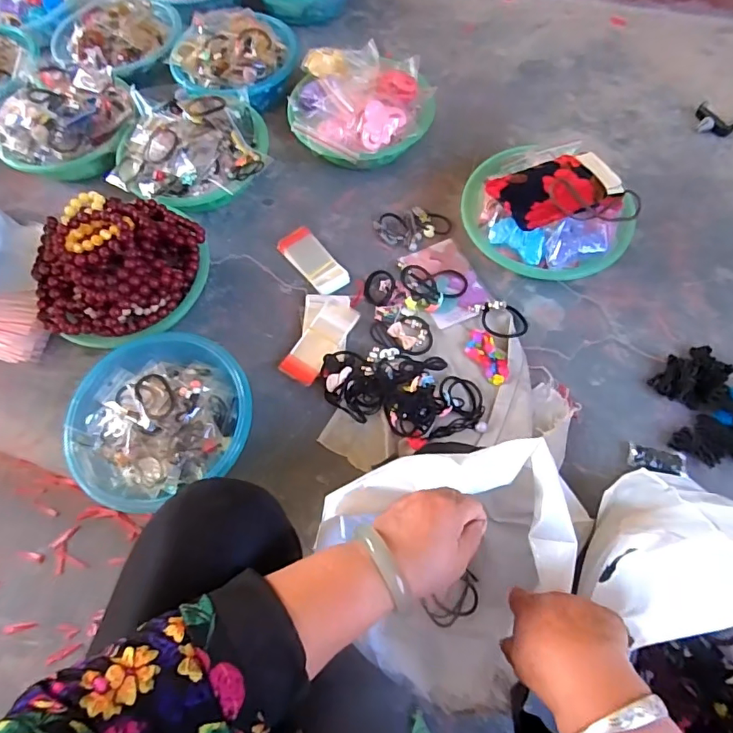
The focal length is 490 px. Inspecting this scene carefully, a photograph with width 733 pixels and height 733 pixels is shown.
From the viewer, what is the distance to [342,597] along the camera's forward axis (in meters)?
0.34

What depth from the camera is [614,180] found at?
669mm

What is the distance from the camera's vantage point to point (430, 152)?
83.2 centimetres

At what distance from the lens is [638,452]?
0.62m

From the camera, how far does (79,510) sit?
0.85 m

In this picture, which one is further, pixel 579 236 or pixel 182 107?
pixel 182 107

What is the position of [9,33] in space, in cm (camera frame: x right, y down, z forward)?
(-67.5, -62.9, 93.3)

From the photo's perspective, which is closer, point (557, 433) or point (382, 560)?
point (382, 560)

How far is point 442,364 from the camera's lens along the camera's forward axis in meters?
0.69

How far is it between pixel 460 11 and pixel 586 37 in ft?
0.86

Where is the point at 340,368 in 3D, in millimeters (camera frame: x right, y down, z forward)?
(-36, 3, 672)

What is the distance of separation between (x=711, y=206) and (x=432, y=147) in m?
0.46

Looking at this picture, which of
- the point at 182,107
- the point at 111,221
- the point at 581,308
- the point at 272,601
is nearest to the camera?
the point at 272,601

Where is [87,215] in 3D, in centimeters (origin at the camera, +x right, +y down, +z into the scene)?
(-36.2, -19.5, 63.9)

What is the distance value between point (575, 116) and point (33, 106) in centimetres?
90.4

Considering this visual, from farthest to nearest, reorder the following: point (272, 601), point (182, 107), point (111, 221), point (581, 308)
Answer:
1. point (182, 107)
2. point (581, 308)
3. point (111, 221)
4. point (272, 601)

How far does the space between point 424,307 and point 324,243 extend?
199mm

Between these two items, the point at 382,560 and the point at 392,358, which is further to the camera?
the point at 392,358

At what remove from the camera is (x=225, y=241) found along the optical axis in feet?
2.60

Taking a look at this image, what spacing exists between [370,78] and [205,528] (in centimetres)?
77.0

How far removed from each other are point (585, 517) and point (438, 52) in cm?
91.0

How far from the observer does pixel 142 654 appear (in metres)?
0.30

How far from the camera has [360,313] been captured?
715 mm
